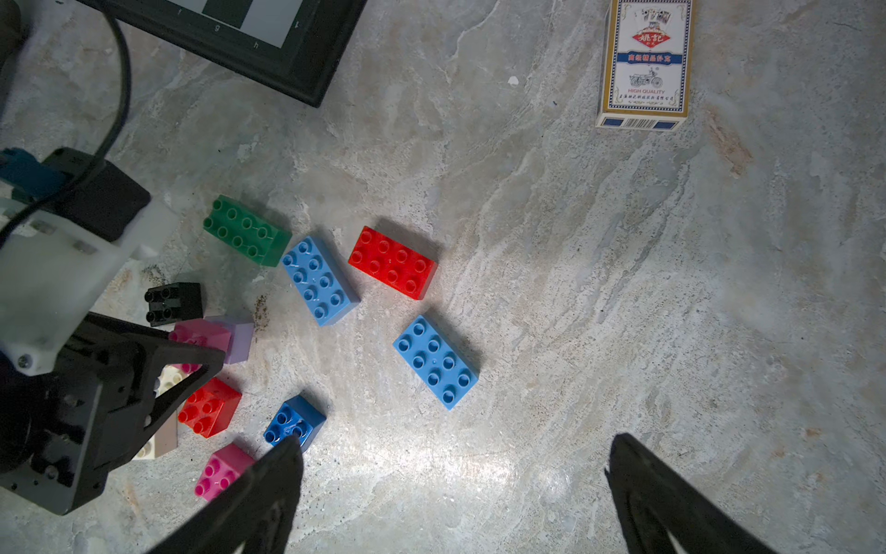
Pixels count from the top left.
1. Is the card box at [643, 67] to the gripper's left or to its right?
a: right
b: left
a
2. Suppose you drive the end effector forward by 6 centimeters. Would you still come up short of the long light-blue brick?
a: Yes
b: No
a
3. camera to the card box distance pls
a: 39 centimeters
b: 23 centimeters
b
4. Relative to the claw's center line in the wrist camera, how far up or down is the card box?
a: 11 centimeters down
b: 11 centimeters up
b
